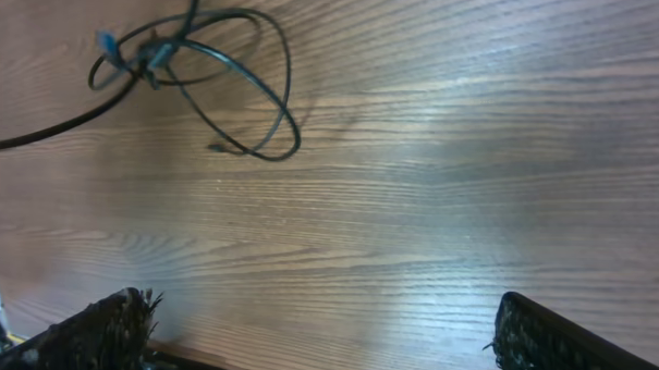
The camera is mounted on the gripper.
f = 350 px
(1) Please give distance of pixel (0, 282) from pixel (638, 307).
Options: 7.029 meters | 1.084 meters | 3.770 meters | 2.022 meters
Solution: 1.084 meters
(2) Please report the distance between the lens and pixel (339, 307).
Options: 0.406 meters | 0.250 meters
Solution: 0.406 meters
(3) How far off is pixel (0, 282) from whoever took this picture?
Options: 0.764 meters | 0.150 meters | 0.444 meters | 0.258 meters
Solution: 0.764 meters
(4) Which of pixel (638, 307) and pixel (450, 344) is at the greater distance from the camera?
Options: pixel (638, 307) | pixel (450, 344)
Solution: pixel (450, 344)
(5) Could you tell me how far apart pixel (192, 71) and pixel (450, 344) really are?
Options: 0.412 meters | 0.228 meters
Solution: 0.412 meters
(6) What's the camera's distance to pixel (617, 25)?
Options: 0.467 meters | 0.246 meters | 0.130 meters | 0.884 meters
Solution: 0.246 meters
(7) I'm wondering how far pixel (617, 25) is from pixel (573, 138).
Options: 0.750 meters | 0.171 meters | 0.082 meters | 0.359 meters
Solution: 0.082 meters
